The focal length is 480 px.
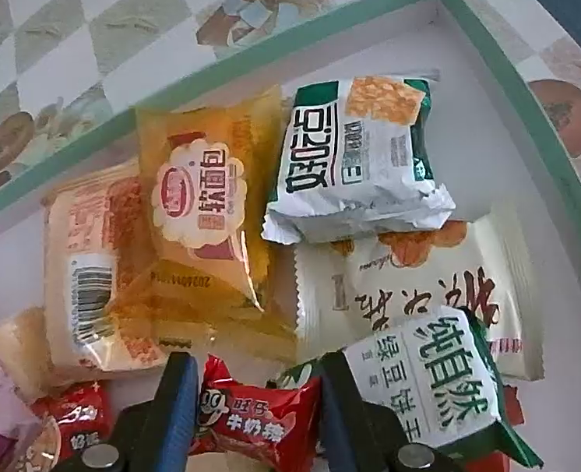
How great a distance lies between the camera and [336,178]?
0.15m

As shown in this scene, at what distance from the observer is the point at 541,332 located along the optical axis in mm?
146

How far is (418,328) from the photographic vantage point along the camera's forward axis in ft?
0.43

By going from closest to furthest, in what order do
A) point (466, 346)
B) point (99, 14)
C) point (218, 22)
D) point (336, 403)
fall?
point (336, 403) → point (466, 346) → point (218, 22) → point (99, 14)

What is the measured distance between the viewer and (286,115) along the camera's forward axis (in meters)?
0.19

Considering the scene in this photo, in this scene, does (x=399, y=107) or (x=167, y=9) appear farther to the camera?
(x=167, y=9)

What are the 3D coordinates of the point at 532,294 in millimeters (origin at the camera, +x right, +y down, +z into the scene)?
(84, 20, 150)

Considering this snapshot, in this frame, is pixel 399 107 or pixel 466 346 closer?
pixel 466 346

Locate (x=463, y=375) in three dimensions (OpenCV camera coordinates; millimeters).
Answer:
(46, 36, 116)

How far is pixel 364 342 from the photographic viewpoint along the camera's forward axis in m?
0.14

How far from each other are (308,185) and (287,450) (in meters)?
0.09

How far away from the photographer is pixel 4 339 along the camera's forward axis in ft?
0.61

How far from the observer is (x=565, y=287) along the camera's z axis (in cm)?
15.8

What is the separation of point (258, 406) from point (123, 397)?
120 mm

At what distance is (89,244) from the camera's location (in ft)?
0.59

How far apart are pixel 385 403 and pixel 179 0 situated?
0.24 metres

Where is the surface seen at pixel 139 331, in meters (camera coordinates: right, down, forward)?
(-0.056, 0.036, 0.170)

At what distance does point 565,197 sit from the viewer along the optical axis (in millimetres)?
153

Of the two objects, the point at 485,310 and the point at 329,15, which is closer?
the point at 485,310

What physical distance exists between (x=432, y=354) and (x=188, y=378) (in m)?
0.07

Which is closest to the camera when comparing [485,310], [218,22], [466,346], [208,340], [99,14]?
[466,346]

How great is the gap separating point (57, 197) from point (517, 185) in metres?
0.19

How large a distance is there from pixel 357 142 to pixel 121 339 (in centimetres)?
11.4
